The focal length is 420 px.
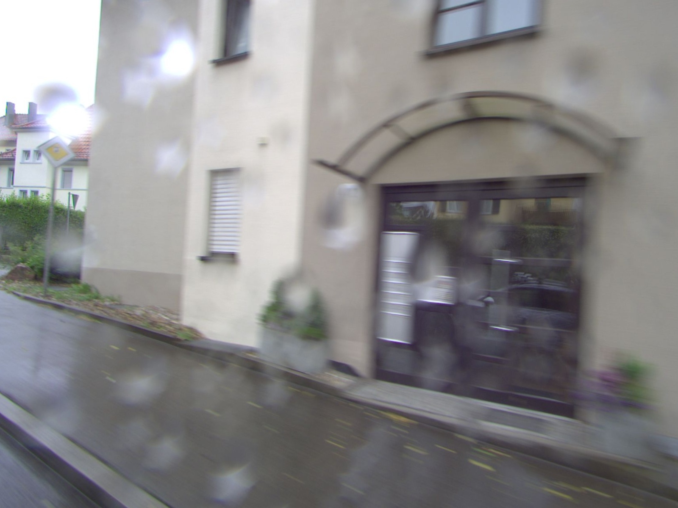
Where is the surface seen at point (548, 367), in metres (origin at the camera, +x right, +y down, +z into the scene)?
(3.37, 1.76, 6.50)

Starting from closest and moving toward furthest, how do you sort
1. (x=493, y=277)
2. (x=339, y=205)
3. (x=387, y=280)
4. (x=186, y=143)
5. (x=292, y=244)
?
(x=387, y=280) < (x=339, y=205) < (x=292, y=244) < (x=493, y=277) < (x=186, y=143)

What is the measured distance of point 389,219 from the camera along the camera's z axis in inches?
187

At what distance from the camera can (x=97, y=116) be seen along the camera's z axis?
8.64m

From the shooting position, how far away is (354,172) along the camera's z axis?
4.81 meters

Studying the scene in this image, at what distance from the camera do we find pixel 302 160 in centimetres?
531

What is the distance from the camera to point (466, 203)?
170 inches

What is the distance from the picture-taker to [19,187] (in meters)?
30.5

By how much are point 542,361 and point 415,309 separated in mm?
3700

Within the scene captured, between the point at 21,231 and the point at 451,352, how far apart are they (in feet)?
70.0

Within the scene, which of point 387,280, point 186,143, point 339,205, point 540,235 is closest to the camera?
point 387,280

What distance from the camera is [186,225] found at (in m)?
7.12

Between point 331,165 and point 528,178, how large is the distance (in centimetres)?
224

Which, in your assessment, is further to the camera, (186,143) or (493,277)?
(186,143)

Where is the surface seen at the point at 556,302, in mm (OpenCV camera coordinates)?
(4846, 1046, 9013)

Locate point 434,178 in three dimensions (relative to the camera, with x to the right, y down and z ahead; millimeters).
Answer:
(1009, -766, 4398)

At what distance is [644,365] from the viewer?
10.6 ft

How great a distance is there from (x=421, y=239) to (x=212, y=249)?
3173mm

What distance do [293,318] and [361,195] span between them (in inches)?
64.8

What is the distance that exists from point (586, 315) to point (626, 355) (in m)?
0.47

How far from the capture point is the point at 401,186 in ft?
15.3

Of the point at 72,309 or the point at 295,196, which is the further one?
the point at 72,309

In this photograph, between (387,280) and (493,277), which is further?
(493,277)
